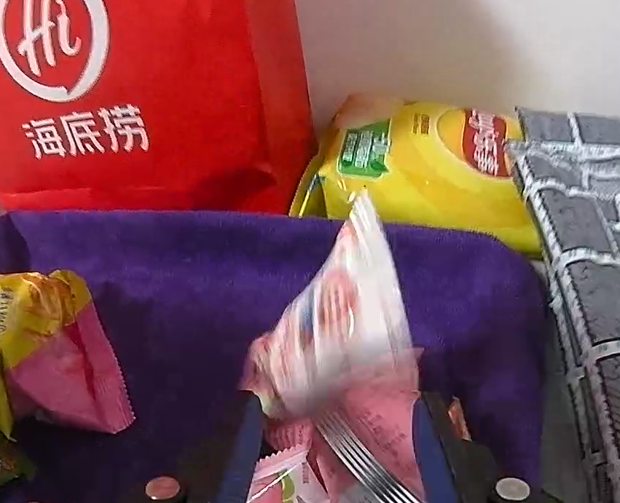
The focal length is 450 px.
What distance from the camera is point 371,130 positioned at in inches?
10.09

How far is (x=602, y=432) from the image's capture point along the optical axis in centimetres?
11.9

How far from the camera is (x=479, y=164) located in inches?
9.46

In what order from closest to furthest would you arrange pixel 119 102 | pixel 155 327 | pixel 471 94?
pixel 119 102
pixel 155 327
pixel 471 94

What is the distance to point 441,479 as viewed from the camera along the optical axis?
0.077 meters

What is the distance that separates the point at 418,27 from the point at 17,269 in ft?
1.047

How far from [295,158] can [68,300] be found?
5.73 inches

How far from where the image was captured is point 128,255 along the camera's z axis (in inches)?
10.14

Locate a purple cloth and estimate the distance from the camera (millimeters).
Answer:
(183, 267), 249 millimeters

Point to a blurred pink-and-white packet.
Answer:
(350,305)

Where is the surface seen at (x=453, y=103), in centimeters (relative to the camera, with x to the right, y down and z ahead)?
(10.2, -10.9, 30.1)

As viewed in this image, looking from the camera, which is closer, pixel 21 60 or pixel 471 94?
pixel 21 60

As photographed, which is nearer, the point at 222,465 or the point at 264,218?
the point at 222,465

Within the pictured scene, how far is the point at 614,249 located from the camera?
165 mm

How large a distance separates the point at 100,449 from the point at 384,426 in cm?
13.7

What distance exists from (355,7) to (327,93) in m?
0.068

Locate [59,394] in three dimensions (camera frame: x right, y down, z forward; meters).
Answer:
(-0.115, 0.062, 0.174)

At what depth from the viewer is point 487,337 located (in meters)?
0.172

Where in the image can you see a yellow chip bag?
(430, 167)

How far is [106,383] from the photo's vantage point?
194 millimetres
